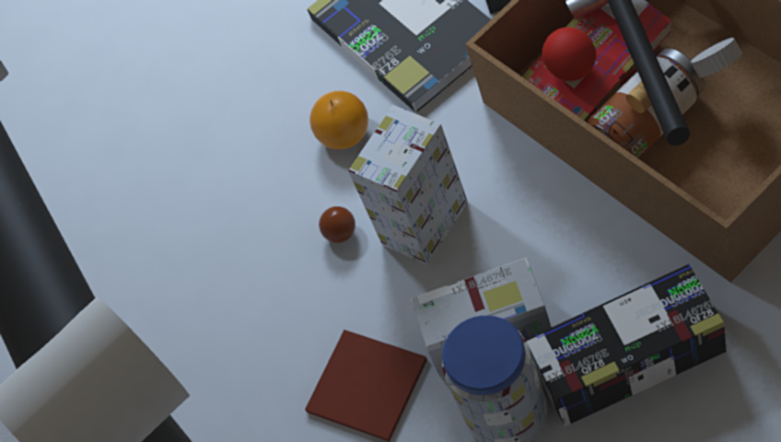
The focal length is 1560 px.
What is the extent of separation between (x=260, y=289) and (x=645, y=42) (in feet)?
1.706

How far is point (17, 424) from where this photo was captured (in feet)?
3.536

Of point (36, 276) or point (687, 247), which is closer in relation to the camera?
point (36, 276)

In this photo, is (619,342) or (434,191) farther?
(434,191)

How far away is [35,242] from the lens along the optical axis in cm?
120.1

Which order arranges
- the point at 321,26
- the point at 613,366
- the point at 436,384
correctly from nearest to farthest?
the point at 613,366, the point at 436,384, the point at 321,26

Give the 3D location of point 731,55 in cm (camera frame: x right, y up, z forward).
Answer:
(37.5, 18.2, 171.4)

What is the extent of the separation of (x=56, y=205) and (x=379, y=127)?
482 millimetres

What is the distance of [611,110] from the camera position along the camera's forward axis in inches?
68.48

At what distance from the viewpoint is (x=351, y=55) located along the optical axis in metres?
1.949

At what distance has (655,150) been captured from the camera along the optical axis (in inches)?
70.11

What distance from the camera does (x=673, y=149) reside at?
1.776 m

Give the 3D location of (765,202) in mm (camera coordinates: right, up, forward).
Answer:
(389, 20, 1616)

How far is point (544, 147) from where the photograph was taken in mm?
1819

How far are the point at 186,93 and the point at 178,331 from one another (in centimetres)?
33.9

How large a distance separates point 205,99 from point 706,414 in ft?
2.460

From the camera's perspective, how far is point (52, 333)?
113.0 cm
